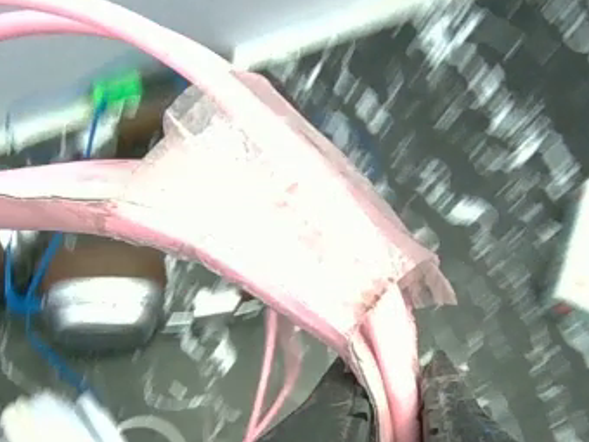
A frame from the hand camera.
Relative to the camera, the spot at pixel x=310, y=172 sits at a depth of 0.124 m.
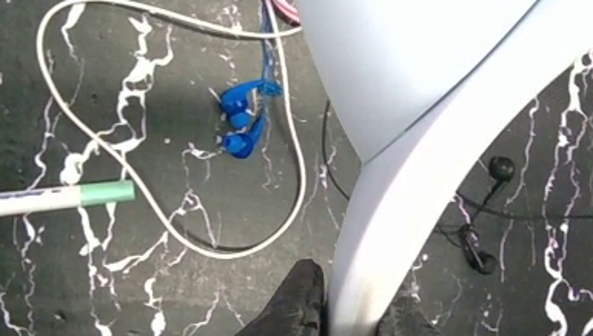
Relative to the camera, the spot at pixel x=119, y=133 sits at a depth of 0.416 m.
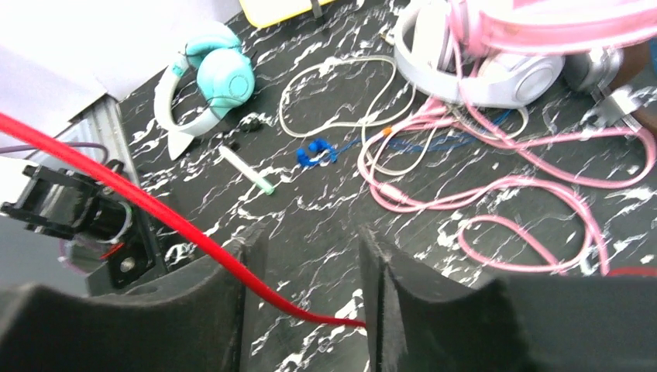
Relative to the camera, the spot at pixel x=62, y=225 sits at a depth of 0.406 m.
